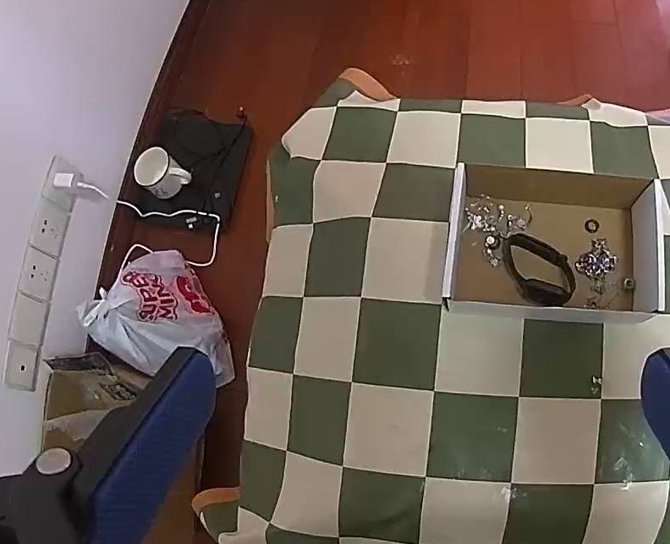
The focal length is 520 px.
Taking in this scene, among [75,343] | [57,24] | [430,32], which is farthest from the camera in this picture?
[430,32]

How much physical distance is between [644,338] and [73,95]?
1.033 m

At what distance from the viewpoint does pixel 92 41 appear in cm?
91.9

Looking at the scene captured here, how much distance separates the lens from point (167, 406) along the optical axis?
9.9 centimetres

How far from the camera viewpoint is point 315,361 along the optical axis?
506 millimetres

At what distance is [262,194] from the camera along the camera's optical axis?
43.21 inches

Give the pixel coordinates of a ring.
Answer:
(591, 225)

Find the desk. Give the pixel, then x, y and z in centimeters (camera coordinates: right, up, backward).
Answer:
(388, 436), at (4.4, -15.0, -45.4)

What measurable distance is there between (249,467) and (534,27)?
109.1cm

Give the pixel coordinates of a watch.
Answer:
[540,269]

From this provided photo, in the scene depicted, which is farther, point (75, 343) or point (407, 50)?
point (407, 50)

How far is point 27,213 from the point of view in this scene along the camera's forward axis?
83.9 cm

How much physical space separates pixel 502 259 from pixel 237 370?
680 mm

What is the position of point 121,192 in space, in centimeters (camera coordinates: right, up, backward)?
(-49.2, 16.4, -110.5)

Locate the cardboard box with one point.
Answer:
(553, 314)

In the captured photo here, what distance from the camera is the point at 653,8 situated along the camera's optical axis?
0.994 metres

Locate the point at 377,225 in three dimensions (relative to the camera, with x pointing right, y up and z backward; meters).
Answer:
(0.042, 0.045, -0.505)

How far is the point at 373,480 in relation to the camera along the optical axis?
44.8 centimetres

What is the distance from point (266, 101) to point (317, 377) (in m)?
0.838

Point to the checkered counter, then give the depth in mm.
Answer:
(337, 386), 482 mm

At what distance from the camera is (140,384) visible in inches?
34.50

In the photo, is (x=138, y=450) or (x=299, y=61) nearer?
(x=138, y=450)
